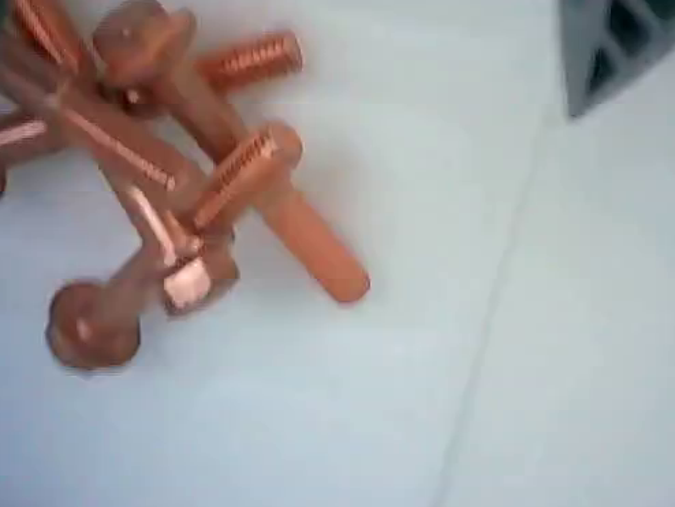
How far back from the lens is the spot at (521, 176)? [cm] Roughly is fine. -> 29 centimeters
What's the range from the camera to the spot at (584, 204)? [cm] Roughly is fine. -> 29 centimeters
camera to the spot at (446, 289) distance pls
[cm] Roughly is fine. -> 28 centimeters
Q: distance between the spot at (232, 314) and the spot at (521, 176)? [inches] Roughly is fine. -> 6 inches
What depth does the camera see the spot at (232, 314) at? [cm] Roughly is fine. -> 28 centimeters
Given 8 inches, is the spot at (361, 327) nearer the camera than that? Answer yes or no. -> No
